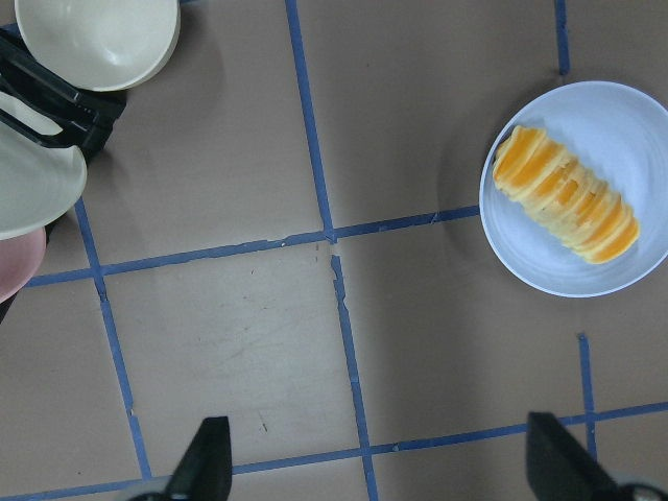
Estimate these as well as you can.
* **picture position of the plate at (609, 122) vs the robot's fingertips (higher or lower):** higher
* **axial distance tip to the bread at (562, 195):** 28.0 centimetres
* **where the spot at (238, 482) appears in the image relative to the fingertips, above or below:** below
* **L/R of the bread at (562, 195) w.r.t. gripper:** right
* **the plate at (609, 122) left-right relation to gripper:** right
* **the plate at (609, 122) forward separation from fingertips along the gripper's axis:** 31.8 centimetres
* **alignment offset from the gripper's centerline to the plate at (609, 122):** 24.3 centimetres to the right / 14.6 centimetres up
